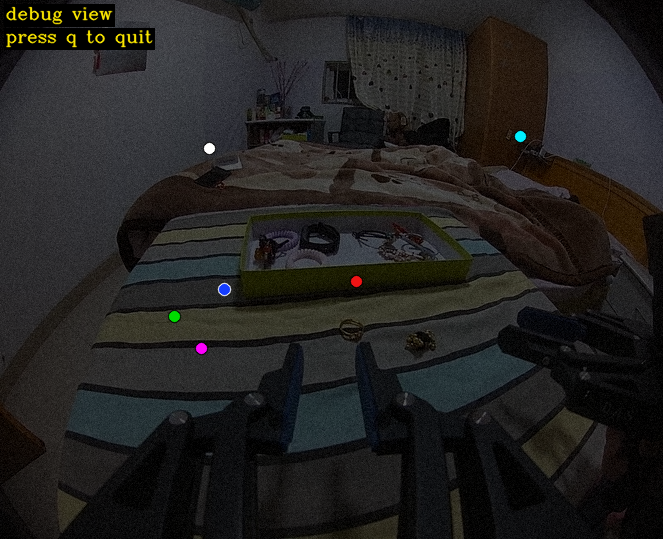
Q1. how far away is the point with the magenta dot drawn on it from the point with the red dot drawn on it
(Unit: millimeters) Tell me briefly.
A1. ~166 mm

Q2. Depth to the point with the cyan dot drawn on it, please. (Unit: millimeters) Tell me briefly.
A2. Its depth is about 1314 mm.

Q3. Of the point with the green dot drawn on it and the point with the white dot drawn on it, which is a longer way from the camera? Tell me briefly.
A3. The farther one is the point with the white dot drawn on it.

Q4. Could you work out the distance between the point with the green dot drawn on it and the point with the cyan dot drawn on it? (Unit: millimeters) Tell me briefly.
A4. 2328 mm or so.

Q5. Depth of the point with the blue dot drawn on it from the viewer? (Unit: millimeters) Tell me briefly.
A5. Estimated at 263 mm.

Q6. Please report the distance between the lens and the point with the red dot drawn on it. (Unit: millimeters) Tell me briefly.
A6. Somewhere near 267 mm.

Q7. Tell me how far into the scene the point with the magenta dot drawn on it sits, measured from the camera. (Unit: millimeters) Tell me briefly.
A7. The camera is 197 mm from the point with the magenta dot drawn on it.

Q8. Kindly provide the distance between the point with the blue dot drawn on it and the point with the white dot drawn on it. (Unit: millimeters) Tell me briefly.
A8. Close to 2075 mm.

